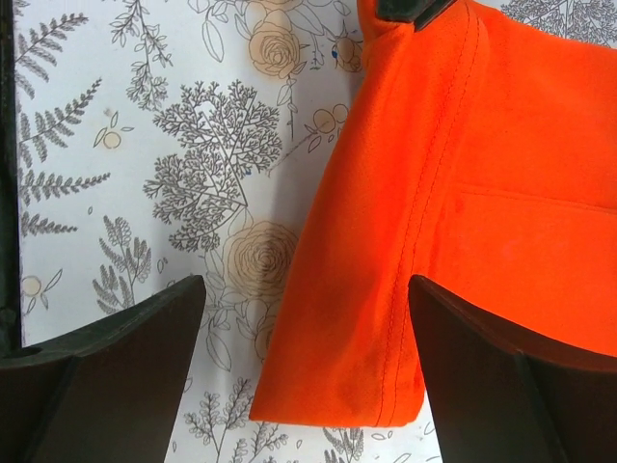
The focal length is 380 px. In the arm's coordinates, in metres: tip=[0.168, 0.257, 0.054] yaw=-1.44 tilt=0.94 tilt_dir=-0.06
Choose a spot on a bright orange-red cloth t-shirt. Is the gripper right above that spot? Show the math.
Bright orange-red cloth t-shirt: at (469, 177)
Going straight down, the gripper lands at: (298, 282)
Gap right in the image ≈ 0.100 m
Gap up in the image ≈ 0.053 m
Image right, in the arm's axes = (cos(yaw), sin(yaw)) = (cos(-1.44), sin(-1.44)) = (0.130, -0.991)
Image up, in the arm's axes = (-sin(yaw), cos(yaw)) = (0.991, 0.130)
Move = gap right × image right + gap up × image up = 0.100 × (0.130, -0.991) + 0.053 × (0.991, 0.130) = (0.066, -0.092) m
New position = tip + move = (0.168, 0.257) + (0.066, -0.092) = (0.234, 0.165) m
Length of the move = √(0.066² + (-0.092)²) = 0.113 m
Lined up (within 0.02 m)? 0.113 ≥ 0.02, so no
